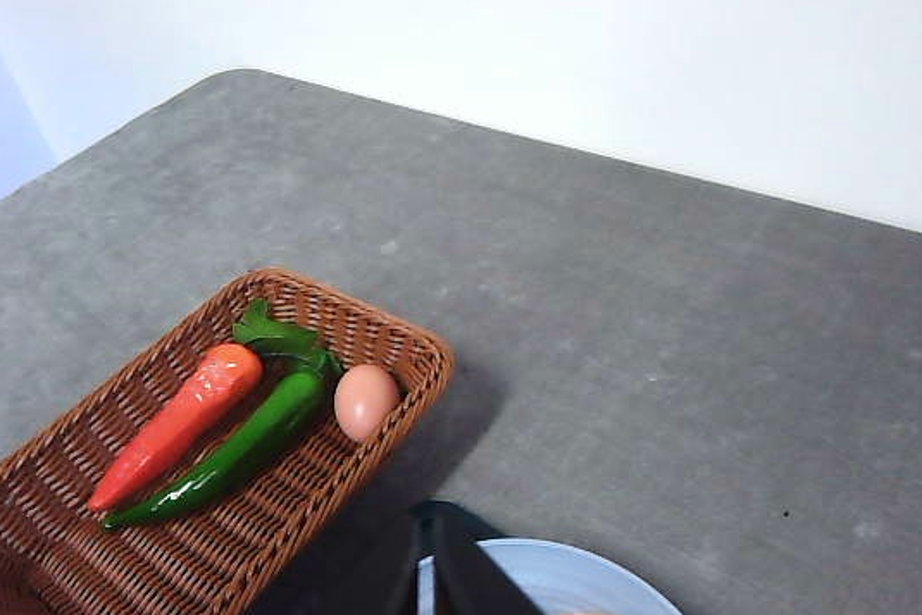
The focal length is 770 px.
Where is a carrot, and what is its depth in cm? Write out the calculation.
Position in the image: (176, 428)
Edge pixels: (92, 509), (251, 350)
Apparent size = sqrt((251 - 92)^2 + (509 - 350)^2) = 225 px
Actual size ≈ 13.8 cm
Depth = focal length * actual size / apparent size = 770 * 13.8 / 225 = 47.2 cm
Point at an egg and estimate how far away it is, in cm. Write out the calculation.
Position in the image: (366, 402)
Edge pixels: (338, 425), (389, 374)
Apparent size = sqrt((389 - 338)^2 + (425 - 374)^2) = 72 px
Actual size ≈ 4.6 cm
Depth = focal length * actual size / apparent size = 770 * 4.6 / 72 = 49.2 cm
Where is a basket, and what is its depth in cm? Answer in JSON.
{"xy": [31, 602], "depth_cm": 45.1}
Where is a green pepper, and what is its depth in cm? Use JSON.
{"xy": [238, 447], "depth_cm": 48.0}
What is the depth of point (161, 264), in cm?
70.2
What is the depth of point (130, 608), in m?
0.45
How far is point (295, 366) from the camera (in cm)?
52.8
